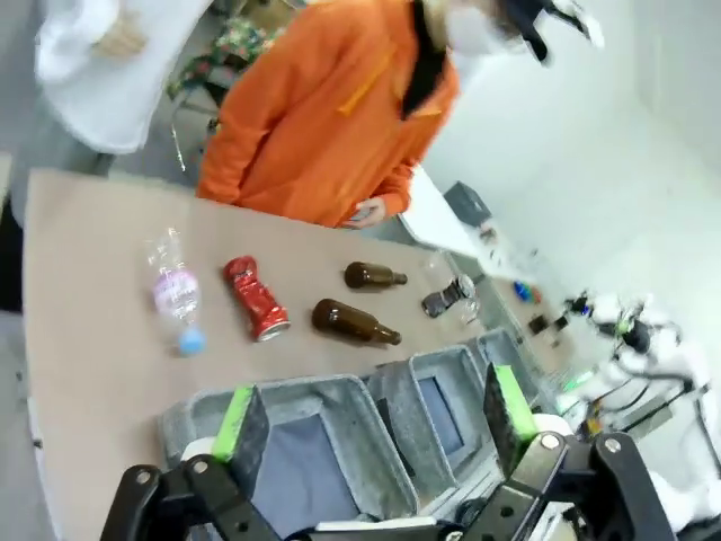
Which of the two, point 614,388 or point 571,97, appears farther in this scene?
point 571,97

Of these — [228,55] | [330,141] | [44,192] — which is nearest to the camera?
[44,192]

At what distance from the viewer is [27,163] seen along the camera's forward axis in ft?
1.89

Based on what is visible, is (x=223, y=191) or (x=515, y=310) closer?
(x=223, y=191)

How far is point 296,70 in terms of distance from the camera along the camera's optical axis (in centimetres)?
66.9

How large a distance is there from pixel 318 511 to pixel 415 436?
0.602 feet

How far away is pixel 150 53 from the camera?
533mm

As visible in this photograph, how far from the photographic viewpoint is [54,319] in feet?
1.15

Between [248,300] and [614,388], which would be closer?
[248,300]

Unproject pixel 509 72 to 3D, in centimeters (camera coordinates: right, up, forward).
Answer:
(100.9, 138.9, 241.7)

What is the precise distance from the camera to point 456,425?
2.572 ft

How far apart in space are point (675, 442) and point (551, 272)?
1917 mm

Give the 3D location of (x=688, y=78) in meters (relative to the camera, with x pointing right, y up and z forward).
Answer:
(2.338, 1.417, 1.970)

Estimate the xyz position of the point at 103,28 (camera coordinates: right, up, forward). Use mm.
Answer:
(-355, 341, 405)

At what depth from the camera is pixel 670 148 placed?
2.69 m

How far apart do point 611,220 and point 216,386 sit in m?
3.58

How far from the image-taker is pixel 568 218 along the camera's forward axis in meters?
3.33

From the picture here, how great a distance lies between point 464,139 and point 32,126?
2.85 metres

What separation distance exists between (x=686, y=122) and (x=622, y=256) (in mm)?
1313

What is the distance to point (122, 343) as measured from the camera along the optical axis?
40.1 cm

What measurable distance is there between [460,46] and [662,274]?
10.332 feet

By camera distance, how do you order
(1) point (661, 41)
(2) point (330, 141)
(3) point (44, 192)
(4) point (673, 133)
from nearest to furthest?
(3) point (44, 192), (2) point (330, 141), (1) point (661, 41), (4) point (673, 133)

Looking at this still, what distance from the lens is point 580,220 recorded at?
326.4cm
